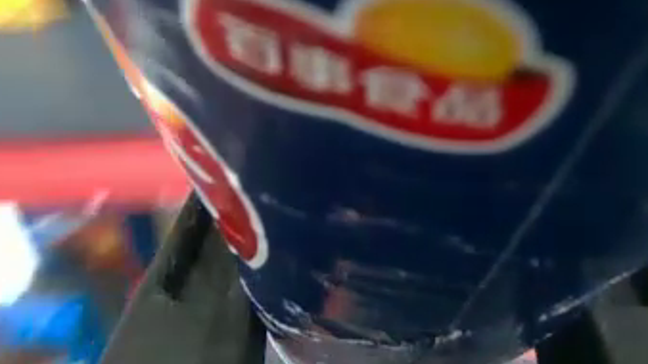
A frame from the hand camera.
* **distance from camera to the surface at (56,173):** 35.6 cm
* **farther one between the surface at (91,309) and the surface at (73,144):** the surface at (91,309)
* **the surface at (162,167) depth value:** 35.6 cm
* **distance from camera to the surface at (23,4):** 39.6 cm
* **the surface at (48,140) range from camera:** 34.8 cm
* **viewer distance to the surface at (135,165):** 35.6 cm
